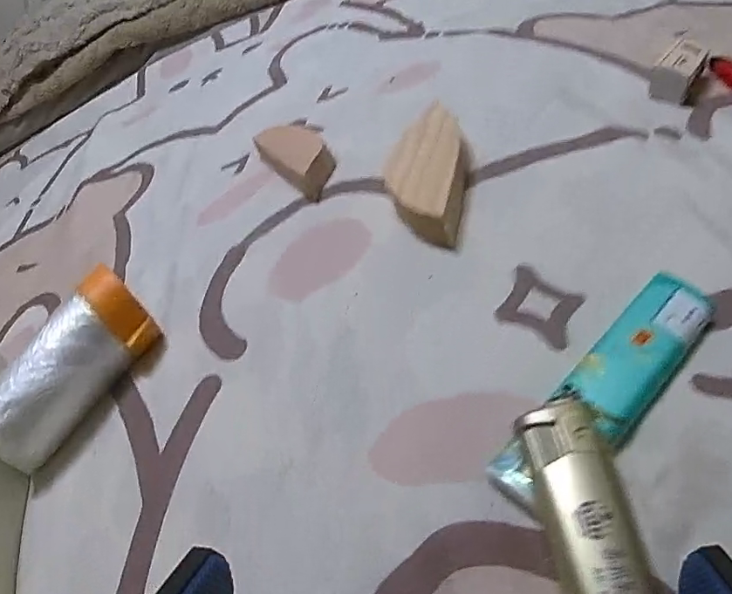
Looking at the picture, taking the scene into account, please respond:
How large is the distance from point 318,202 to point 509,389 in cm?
14.1

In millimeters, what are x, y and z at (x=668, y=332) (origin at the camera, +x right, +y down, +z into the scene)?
(80, 7, 126)

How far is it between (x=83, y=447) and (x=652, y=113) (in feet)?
0.950

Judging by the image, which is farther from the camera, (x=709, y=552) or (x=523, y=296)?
(x=523, y=296)

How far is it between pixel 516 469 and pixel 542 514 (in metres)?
0.017

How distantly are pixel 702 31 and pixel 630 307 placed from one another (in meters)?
0.289

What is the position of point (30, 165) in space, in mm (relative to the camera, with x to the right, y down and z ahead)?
(-419, -182, 560)

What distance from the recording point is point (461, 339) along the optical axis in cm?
16.0

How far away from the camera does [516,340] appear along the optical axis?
152mm

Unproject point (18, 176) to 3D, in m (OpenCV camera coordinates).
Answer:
(-0.428, -0.167, 0.549)

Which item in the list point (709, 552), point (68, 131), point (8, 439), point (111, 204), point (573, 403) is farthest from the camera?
point (68, 131)

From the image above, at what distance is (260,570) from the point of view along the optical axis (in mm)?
127

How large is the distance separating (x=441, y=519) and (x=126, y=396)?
14.1cm

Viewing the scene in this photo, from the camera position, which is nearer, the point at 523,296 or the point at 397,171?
the point at 523,296

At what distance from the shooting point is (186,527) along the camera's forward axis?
0.146m

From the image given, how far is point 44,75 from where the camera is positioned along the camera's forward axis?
25.58 inches

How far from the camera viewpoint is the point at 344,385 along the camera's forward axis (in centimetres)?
16.3

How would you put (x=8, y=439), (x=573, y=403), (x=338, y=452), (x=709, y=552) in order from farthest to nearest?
(x=8, y=439), (x=338, y=452), (x=573, y=403), (x=709, y=552)

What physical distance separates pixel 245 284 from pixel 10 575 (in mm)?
156

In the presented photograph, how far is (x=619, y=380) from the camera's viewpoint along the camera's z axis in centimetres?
12.2

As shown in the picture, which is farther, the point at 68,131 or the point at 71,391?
the point at 68,131

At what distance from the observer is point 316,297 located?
0.198 metres

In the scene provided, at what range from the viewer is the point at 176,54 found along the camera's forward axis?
60.9cm
